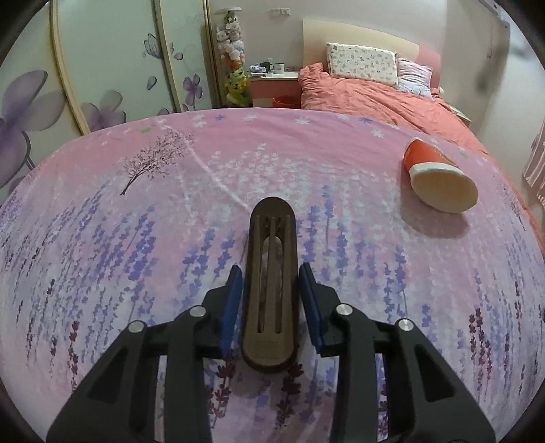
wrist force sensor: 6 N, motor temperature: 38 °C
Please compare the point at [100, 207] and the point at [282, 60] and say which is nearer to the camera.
The point at [100, 207]

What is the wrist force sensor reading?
The wrist force sensor reads 6 N.

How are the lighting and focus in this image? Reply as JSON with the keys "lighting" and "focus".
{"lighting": "soft and fairly even", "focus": "mostly sharp"}

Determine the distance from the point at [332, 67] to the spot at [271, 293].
~189.6 cm

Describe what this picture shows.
Two black, ridged gripper fingers reach over a speckled, light-coloured surface towards a black object with a rounded top and a long slot, with an orange and cream rounded object further back and a bed with orange bedding in the background.

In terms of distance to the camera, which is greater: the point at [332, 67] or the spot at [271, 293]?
The point at [332, 67]

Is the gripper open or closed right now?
The gripper looks open, with its two black fingers spread apart.

